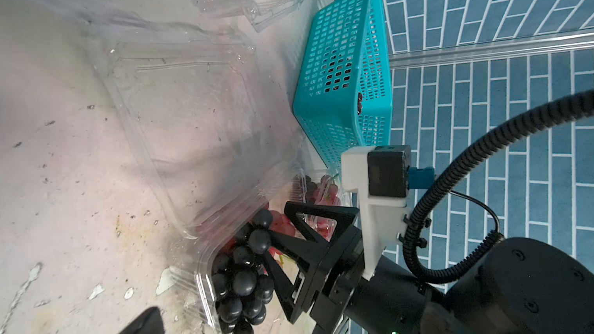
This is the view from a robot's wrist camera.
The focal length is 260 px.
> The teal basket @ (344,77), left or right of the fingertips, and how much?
right: 6.6cm
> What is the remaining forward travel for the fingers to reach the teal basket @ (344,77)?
28.4cm
